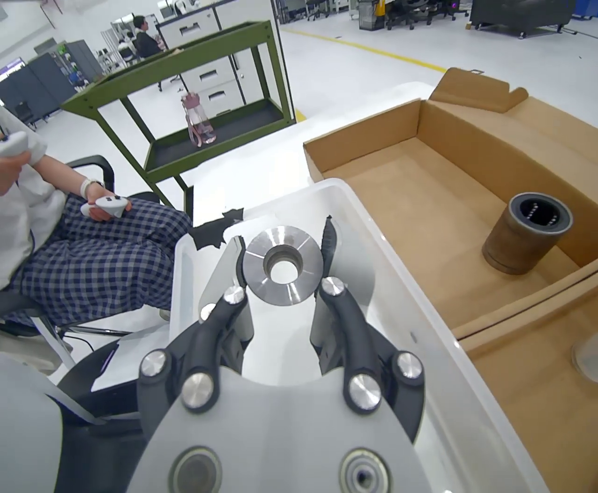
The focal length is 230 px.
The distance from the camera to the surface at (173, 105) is 3.08m.
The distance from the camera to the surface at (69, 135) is 3.49m.
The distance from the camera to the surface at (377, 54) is 2.54m.
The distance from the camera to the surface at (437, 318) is 0.13m.
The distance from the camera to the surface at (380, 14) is 3.01m.
